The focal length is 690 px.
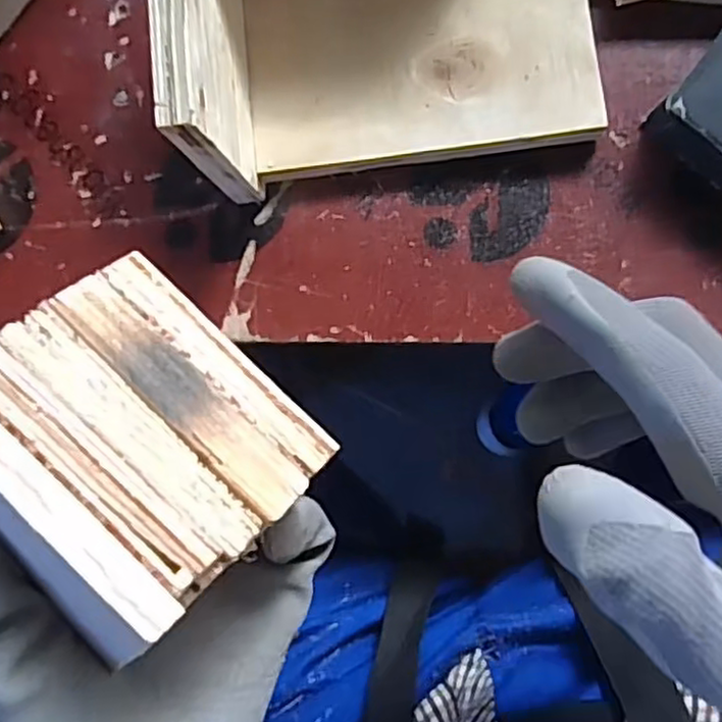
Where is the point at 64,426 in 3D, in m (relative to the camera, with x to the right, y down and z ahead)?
(-0.077, 0.017, 0.199)

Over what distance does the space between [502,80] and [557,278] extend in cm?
18.1

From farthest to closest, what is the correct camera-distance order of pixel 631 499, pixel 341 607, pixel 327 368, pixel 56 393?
pixel 327 368, pixel 341 607, pixel 56 393, pixel 631 499

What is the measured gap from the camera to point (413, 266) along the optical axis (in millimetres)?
349

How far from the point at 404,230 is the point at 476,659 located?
0.25m

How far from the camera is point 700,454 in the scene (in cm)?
17.2

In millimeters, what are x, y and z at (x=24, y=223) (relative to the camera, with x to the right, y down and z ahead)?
(-172, -74, 384)

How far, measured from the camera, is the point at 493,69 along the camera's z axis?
0.33 m

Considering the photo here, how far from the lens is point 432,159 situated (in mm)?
342

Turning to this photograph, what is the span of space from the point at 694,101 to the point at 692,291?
3.58 inches

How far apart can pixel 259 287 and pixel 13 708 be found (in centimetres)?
20.0

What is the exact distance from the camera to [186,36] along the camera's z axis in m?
0.28

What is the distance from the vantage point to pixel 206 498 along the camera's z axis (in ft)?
0.67

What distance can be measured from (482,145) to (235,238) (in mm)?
134

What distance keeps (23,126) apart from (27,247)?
0.07m

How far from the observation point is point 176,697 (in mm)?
258

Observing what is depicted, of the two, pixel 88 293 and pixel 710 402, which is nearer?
pixel 710 402

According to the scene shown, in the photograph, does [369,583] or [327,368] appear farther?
[327,368]

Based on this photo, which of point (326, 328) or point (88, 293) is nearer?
point (88, 293)

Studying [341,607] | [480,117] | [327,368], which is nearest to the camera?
[480,117]

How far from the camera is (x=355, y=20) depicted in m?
0.35

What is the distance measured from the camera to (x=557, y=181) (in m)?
0.34

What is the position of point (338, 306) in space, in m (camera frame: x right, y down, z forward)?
(-0.009, -0.029, 0.353)
